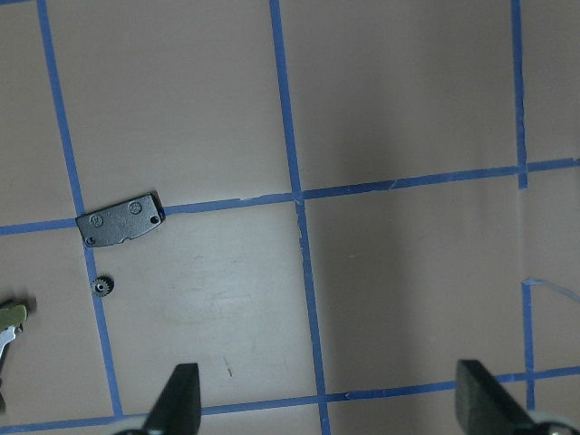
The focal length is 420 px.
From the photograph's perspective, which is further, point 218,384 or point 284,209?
point 218,384

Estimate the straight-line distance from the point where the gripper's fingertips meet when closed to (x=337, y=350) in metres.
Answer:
0.339

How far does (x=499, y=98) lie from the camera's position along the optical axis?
441 millimetres

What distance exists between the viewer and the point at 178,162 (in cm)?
45.5

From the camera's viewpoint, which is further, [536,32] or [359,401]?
[359,401]

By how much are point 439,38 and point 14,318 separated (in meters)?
0.546

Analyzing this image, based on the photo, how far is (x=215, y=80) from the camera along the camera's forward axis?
442 millimetres

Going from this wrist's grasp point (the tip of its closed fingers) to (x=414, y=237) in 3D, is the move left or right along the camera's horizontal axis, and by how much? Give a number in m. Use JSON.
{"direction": "right", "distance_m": 0.122}

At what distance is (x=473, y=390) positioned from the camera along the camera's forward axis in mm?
130

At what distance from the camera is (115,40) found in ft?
1.434

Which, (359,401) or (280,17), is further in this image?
(359,401)

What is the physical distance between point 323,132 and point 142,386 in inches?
14.15

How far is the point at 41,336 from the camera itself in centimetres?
48.5

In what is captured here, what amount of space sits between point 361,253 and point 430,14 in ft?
0.847

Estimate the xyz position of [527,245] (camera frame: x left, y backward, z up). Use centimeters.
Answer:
(-26.0, -46.3, -2.9)

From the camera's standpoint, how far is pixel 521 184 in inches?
17.86

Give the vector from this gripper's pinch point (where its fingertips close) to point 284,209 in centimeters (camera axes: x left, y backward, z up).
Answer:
(2.2, -30.1, 6.8)

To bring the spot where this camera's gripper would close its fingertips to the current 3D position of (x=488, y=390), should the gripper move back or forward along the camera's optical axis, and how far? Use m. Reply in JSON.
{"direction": "back", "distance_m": 0.038}

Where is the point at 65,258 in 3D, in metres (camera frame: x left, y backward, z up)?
(0.255, -0.472, -0.044)

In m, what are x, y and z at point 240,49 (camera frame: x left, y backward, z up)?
(0.054, -0.437, 0.177)

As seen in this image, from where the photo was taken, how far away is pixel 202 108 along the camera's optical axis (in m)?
0.446

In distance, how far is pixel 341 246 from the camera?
0.466m

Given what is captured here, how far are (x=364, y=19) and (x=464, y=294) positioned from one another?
0.316m

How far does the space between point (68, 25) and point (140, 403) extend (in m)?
0.427

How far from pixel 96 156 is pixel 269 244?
210 millimetres
